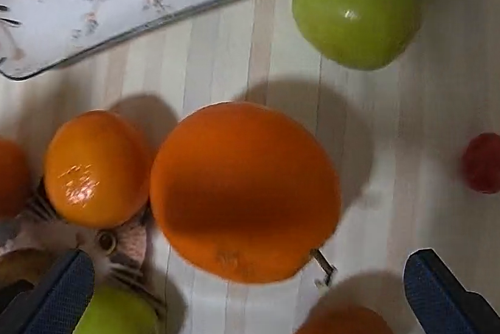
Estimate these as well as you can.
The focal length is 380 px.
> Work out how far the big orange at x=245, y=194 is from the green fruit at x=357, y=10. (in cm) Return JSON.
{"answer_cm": 9.2}
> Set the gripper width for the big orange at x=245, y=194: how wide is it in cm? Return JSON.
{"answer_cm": 7.2}
